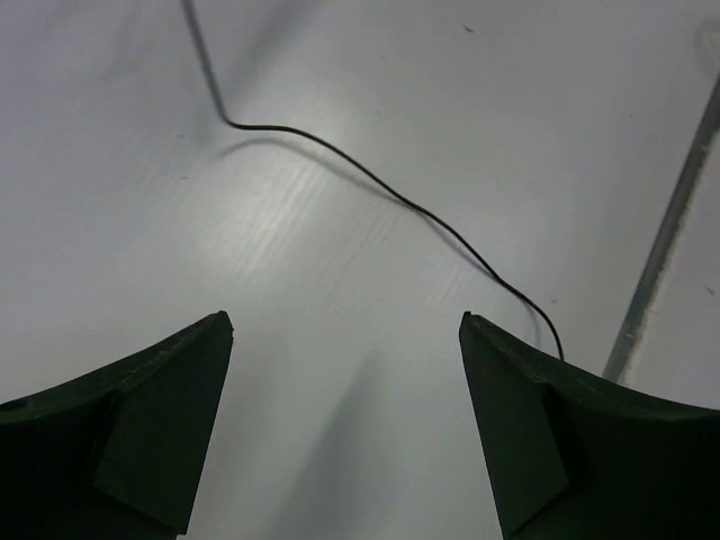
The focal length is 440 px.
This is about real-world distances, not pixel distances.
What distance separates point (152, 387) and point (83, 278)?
0.140 metres

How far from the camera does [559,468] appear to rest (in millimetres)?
77

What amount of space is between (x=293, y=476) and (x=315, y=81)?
0.702ft

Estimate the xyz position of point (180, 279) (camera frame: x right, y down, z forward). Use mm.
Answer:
(-91, 4, 218)

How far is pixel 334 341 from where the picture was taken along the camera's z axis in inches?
9.31

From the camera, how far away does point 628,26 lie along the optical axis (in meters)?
0.325

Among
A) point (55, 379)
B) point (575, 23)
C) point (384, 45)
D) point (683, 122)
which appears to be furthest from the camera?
point (683, 122)

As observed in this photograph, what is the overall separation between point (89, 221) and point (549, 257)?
0.857 feet

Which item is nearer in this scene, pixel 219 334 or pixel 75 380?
pixel 75 380

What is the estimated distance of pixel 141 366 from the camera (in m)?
0.099

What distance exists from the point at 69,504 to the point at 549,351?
26.1 cm

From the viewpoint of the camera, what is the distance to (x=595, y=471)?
0.065m

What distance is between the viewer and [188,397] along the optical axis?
0.381 ft

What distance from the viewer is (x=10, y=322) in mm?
196

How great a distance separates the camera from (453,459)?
0.249 metres

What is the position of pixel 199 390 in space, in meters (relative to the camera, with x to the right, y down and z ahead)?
(-0.047, 0.034, 0.125)

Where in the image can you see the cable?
(405, 201)

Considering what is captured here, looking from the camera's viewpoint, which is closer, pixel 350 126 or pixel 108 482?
pixel 108 482
